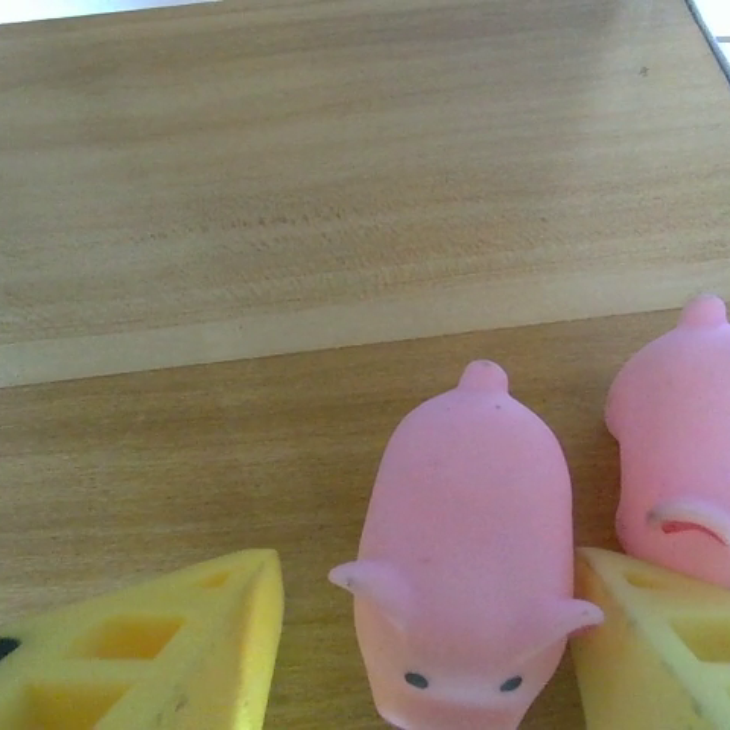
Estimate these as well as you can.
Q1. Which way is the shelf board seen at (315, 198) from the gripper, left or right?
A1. left

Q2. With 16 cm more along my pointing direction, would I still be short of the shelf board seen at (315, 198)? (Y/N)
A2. N

